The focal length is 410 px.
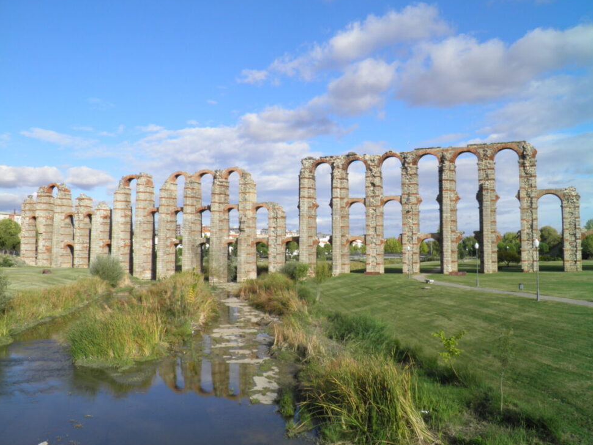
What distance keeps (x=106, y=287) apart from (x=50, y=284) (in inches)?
165

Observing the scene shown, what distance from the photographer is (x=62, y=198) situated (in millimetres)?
55296

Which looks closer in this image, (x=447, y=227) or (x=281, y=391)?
(x=281, y=391)

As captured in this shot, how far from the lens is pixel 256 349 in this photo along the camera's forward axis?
16.3 meters

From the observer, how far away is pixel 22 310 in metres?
19.8

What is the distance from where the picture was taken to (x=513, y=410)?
28.0 ft

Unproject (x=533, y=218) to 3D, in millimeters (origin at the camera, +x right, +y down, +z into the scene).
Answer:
(21978, -337, 38066)

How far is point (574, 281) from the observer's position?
2430 cm

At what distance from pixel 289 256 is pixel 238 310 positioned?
159ft

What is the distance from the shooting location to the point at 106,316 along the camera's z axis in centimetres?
1618

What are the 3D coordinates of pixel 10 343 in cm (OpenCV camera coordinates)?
(-1121, 472, 1639)

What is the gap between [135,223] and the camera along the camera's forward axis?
50031mm

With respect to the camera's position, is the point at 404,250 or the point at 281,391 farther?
the point at 404,250

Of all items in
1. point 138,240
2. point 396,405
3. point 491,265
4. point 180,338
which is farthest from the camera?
point 138,240

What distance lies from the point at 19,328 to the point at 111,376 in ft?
28.6

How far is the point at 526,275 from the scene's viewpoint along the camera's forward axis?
3231 cm

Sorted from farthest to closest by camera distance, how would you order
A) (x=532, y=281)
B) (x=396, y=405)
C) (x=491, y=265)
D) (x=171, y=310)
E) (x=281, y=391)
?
(x=491, y=265) → (x=532, y=281) → (x=171, y=310) → (x=281, y=391) → (x=396, y=405)

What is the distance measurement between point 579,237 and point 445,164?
541 inches

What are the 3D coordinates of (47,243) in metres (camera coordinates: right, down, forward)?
(-33.81, 2.83, 56.67)

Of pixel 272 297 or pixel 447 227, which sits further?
pixel 447 227

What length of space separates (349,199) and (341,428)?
36633 millimetres

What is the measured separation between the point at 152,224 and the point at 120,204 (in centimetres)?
462

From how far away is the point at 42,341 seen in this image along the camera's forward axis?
55.8ft
